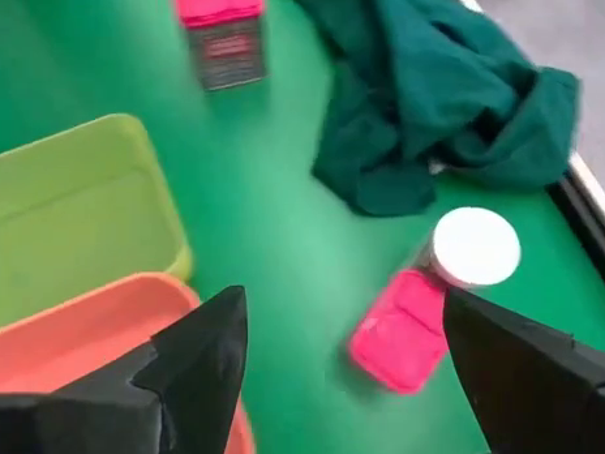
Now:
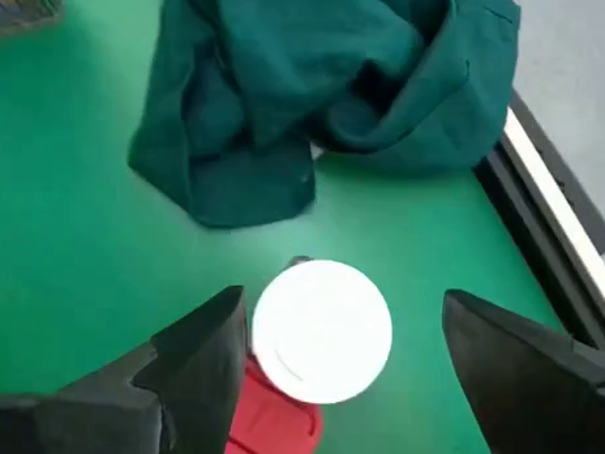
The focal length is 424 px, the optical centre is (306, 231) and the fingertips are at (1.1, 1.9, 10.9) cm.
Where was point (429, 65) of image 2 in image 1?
[523, 113]
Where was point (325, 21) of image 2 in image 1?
[459, 83]
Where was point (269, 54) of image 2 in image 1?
[422, 100]
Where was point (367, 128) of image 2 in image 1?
[479, 151]
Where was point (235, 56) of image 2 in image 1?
[400, 100]
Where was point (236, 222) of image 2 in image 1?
[384, 212]
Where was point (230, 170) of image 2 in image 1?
[379, 178]
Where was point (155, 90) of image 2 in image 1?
[333, 125]
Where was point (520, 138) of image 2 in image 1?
[582, 170]
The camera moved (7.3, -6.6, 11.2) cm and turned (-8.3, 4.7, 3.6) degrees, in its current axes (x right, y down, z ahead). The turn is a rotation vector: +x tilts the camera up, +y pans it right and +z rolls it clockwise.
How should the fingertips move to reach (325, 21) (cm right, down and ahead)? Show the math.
Match in image 1: (459, 83)
Lens distortion: small
Without the rotation = (459, 83) rotated by (8.3, -4.7, -3.6) degrees = (417, 6)
Disparity in x = 417 - 325 = 92 px
Pixels from centre = 417 - 306 = 111 px
Depth = (focal length × move right - pixels from centre × move ahead) / disparity = (424 × 7.3 - 111 × 11.2) / 92 = (3095.2 - 1243.2) / 92 = 1852 / 92 = 20.1 cm
Right of the camera = (x - centre x) × depth / focal length = (325 - 306) × 20.1 / 424 = 0.9 cm
Down from the camera = (y - centre y) × depth / focal length = (21 - 231) × 20.1 / 424 = -10.0 cm
From the fingertips = (right, down, depth) - fingertips = (0.9, -10.0, 20.1) - (1.1, 1.9, 10.9) = (-0.2, -11.9, 9.2) cm
If I closed now, would that point be between the fingertips? no
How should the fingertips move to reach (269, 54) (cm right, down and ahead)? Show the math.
Match in image 1: (422, 100)
Lens distortion: small
Without the rotation = (422, 100) rotated by (8.3, -4.7, -3.6) degrees = (380, 26)
Disparity in x = 380 - 269 = 111 px
Pixels from centre = 380 - 306 = 74 px
Depth = (focal length × move right - pixels from centre × move ahead) / disparity = (424 × 7.3 - 74 × 11.2) / 111 = (3095.2 - 828.8) / 111 = 2266.4 / 111 = 20.4 cm
Right of the camera = (x - centre x) × depth / focal length = (269 - 306) × 20.4 / 424 = -1.8 cm
Down from the camera = (y - centre y) × depth / focal length = (54 - 231) × 20.4 / 424 = -8.5 cm
From the fingertips = (right, down, depth) - fingertips = (-1.8, -8.5, 20.4) - (1.1, 1.9, 10.9) = (-2.9, -10.4, 9.5) cm
If I closed now, would that point be between the fingertips? no
